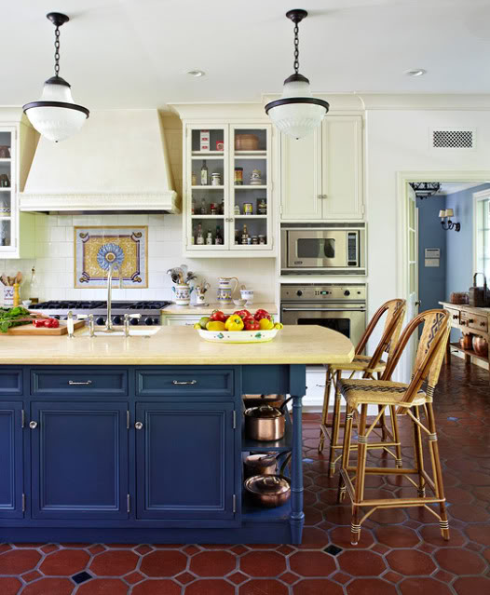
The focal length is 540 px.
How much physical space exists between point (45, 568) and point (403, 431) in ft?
9.21

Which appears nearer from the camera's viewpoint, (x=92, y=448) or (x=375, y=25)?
(x=92, y=448)

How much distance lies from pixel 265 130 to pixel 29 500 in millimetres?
3775

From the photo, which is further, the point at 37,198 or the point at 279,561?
the point at 37,198

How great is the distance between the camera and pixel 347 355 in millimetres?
2418

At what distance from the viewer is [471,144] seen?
190 inches

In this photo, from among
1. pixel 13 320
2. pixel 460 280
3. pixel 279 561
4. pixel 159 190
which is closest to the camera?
pixel 279 561

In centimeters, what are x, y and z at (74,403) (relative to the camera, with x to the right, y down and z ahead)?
(-78, 49, 250)

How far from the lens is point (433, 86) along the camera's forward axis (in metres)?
4.55

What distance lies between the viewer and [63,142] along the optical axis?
16.7 ft

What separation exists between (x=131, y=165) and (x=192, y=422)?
321 cm

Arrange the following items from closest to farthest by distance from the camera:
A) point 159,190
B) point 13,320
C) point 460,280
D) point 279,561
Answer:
point 279,561
point 13,320
point 159,190
point 460,280

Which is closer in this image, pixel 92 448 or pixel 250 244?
pixel 92 448

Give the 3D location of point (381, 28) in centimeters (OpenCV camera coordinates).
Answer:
(87, -172, 347)

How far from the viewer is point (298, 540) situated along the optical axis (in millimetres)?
2557

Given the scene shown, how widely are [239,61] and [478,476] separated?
3294 mm

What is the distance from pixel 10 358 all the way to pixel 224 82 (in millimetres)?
3035

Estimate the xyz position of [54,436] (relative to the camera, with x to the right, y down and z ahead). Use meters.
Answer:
(-0.88, 0.64, 2.52)

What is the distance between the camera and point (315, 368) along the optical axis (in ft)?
16.2

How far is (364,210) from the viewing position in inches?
192

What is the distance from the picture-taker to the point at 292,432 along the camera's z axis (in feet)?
8.85

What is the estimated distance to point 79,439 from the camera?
2516mm

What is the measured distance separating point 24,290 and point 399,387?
4.22 meters
